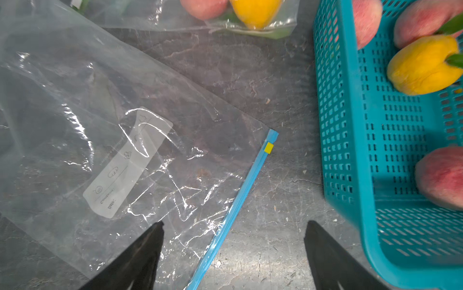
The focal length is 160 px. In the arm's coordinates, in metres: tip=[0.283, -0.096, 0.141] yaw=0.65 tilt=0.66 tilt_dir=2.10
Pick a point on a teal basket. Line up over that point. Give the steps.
Teal basket: at (333, 125)
Going straight down, the gripper lands at: (225, 198)
Error right in the picture ≈ 0.126 m
Error up in the picture ≈ 0.084 m
Picture right, in the arm's axes = (cos(yaw), sin(yaw)) = (cos(0.65), sin(0.65)) = (0.796, 0.605)
Picture up, in the arm's axes = (-sin(yaw), cos(yaw)) = (-0.605, 0.796)
Move = error right · picture right + error up · picture up = 0.126 · (0.796, 0.605) + 0.084 · (-0.605, 0.796) = (0.049, 0.143) m
Goal = tip + move = (0.283, -0.096) + (0.049, 0.143) = (0.332, 0.047) m
Length of the move = √(0.049² + 0.143²) = 0.151 m
Lined up to begin with (within 0.02 m)? 0.151 ≥ 0.02, so no
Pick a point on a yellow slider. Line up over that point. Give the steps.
Yellow slider: at (269, 147)
Going straight down, the gripper lands at: (225, 198)
Error right in the picture ≈ 0.063 m
Error up in the picture ≈ 0.065 m
Picture right, in the arm's axes = (cos(yaw), sin(yaw)) = (cos(0.65), sin(0.65)) = (0.796, 0.605)
Picture up, in the arm's axes = (-sin(yaw), cos(yaw)) = (-0.605, 0.796)
Move = error right · picture right + error up · picture up = 0.063 · (0.796, 0.605) + 0.065 · (-0.605, 0.796) = (0.011, 0.090) m
Goal = tip + move = (0.283, -0.096) + (0.011, 0.090) = (0.294, -0.006) m
Length of the move = √(0.011² + 0.090²) = 0.091 m
Lined up to begin with (within 0.02 m)? 0.091 ≥ 0.02, so no
